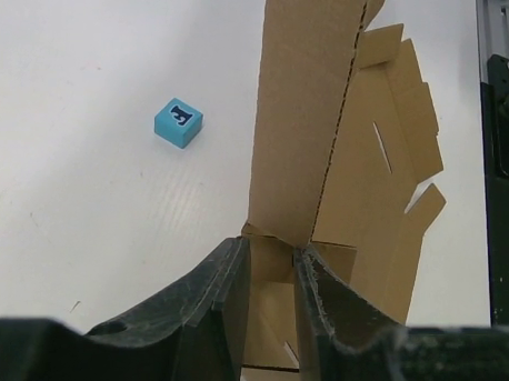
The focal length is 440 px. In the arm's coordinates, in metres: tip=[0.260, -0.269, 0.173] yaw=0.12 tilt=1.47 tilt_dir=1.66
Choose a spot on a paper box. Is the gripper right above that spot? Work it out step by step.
Paper box: at (347, 148)
Going straight down, the gripper lands at: (270, 244)
Offset right in the picture ≈ 0.064 m
Offset up in the picture ≈ 0.116 m
Picture right, in the arm's axes = (cos(yaw), sin(yaw)) = (cos(0.12), sin(0.12)) = (0.993, 0.120)
Picture up, in the arm's axes = (-sin(yaw), cos(yaw)) = (-0.120, 0.993)
Move = offset right * picture right + offset up * picture up = 0.064 * (0.993, 0.120) + 0.116 * (-0.120, 0.993) = (0.050, 0.123) m
Goal = tip + move = (0.260, -0.269) + (0.050, 0.123) = (0.310, -0.146) m
Distance to move = sqrt(0.050^2 + 0.123^2) = 0.133 m
Lined up (within 0.02 m)? 0.133 >= 0.02, so no
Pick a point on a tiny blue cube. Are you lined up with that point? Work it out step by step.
Tiny blue cube: at (179, 121)
Going straight down, the gripper lands at: (270, 244)
Offset right in the picture ≈ -0.049 m
Offset up in the picture ≈ 0.173 m
Picture right, in the arm's axes = (cos(yaw), sin(yaw)) = (cos(0.12), sin(0.12)) = (0.993, 0.120)
Picture up, in the arm's axes = (-sin(yaw), cos(yaw)) = (-0.120, 0.993)
Move = offset right * picture right + offset up * picture up = -0.049 * (0.993, 0.120) + 0.173 * (-0.120, 0.993) = (-0.069, 0.166) m
Goal = tip + move = (0.260, -0.269) + (-0.069, 0.166) = (0.191, -0.103) m
Distance to move = sqrt((-0.069)^2 + 0.166^2) = 0.180 m
Lined up (within 0.02 m)? 0.180 >= 0.02, so no
